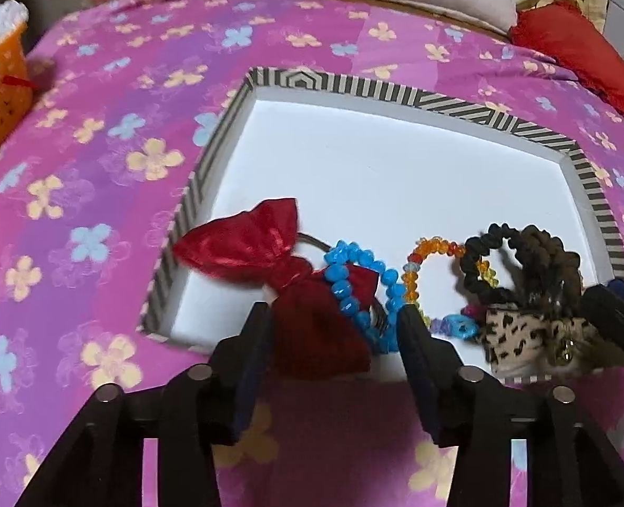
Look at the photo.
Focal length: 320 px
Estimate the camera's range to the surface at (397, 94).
The camera is 24.6 cm from the surface at (397, 94).
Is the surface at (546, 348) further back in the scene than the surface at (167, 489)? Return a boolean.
true
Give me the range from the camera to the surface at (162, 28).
Looks like 37.3 cm.
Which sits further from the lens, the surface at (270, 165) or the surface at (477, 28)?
The surface at (477, 28), it's more distant.
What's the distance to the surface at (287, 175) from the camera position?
About 22.9 cm from the camera.
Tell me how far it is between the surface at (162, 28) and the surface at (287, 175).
roughly 39.0 cm
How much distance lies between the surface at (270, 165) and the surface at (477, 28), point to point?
It's about 69.1 cm.
